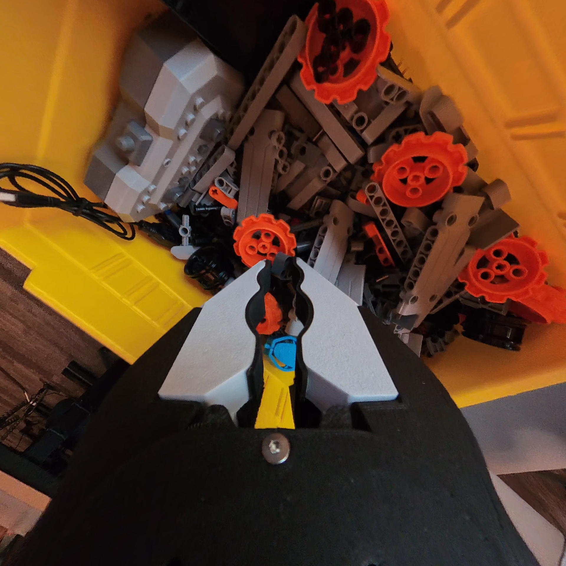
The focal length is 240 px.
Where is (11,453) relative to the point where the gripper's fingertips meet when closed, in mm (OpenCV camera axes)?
(-869, 561, 608)

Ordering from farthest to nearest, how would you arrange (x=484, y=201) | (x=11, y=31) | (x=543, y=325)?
(x=543, y=325) → (x=484, y=201) → (x=11, y=31)

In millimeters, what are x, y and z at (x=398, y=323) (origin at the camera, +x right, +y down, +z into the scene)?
(74, 26, 153)

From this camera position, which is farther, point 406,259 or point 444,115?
point 406,259

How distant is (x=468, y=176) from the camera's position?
0.120m

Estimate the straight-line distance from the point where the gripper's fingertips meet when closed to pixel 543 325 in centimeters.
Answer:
17.5

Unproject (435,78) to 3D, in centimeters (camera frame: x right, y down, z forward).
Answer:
(6.6, -8.9, 10.3)

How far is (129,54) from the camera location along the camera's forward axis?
94 mm

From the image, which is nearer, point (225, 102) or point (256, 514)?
point (256, 514)

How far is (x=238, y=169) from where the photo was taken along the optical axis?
15.9 centimetres

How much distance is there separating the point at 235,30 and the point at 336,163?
7.2 cm

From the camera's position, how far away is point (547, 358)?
0.143 m

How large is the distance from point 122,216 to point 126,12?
88 mm

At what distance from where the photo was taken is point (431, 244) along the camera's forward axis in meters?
0.129

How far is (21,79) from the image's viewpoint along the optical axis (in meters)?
0.086

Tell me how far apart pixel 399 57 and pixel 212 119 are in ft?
0.309

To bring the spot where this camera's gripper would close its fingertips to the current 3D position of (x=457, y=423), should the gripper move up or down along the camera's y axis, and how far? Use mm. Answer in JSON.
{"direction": "down", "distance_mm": 49}

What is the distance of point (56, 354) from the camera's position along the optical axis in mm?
1838

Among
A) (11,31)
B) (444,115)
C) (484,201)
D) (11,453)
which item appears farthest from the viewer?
(11,453)

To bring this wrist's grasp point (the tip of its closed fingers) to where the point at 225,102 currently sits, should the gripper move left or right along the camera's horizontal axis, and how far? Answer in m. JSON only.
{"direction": "left", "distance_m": 0.029}

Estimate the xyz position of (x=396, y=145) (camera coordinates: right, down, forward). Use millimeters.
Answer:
(55, -67, 115)

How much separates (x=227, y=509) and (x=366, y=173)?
16.1 centimetres

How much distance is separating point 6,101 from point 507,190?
0.216 metres

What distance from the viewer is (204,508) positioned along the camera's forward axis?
4.2 centimetres

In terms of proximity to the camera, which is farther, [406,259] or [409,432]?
[406,259]

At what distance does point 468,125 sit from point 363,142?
4.7 cm

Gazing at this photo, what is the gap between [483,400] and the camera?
0.534 ft
